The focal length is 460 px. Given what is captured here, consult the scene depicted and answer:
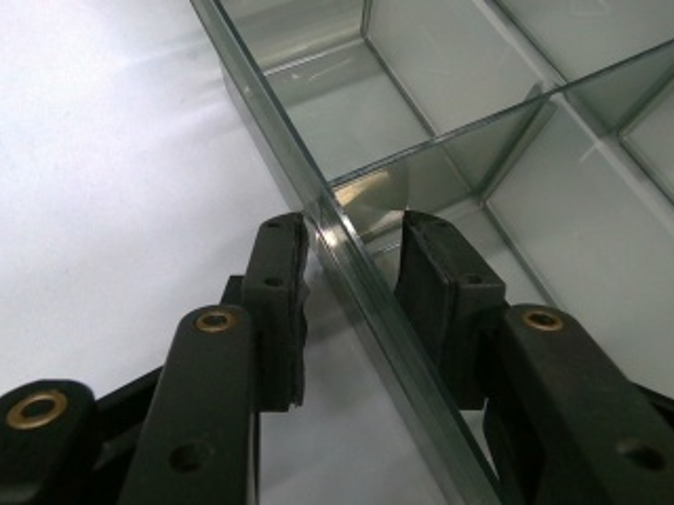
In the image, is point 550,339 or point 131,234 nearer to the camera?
point 550,339

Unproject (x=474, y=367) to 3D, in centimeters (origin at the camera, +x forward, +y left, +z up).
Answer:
(7.8, -2.3, -1.9)

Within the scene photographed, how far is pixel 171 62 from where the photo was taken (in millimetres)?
137

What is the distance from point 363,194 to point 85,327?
73mm

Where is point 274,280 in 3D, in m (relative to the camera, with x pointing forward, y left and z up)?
(0.073, 0.010, -0.005)

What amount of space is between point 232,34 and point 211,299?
59mm

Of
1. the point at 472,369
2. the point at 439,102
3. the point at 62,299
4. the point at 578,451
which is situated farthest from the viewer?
the point at 439,102

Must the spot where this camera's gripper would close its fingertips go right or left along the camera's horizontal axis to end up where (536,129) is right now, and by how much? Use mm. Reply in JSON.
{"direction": "right", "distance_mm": 33}

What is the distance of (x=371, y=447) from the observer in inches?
3.92

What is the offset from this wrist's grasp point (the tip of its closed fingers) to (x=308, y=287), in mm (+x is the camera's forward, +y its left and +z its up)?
(0, 14, -6)

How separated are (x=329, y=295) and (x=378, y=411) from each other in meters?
0.029

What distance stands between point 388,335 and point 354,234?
1.7cm

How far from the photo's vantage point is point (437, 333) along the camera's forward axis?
78 mm

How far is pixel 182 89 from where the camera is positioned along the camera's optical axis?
13.4cm

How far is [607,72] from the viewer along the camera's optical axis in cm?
9.0

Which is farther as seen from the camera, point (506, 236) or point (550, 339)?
point (506, 236)

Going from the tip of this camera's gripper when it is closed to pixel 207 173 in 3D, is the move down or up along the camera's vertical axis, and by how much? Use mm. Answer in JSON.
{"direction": "up", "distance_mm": 23}

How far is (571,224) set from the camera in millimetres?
96

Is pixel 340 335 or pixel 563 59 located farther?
pixel 563 59

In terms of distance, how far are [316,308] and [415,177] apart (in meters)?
0.040

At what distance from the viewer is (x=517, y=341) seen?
0.214 ft

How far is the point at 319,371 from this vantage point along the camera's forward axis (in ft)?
0.344

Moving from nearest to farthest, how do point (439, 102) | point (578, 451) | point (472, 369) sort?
1. point (578, 451)
2. point (472, 369)
3. point (439, 102)

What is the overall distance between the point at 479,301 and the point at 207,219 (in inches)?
2.90

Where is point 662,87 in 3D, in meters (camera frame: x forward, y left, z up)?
(0.116, -0.081, 0.041)

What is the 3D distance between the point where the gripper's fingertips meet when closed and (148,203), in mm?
59

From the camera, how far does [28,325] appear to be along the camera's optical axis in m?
0.105
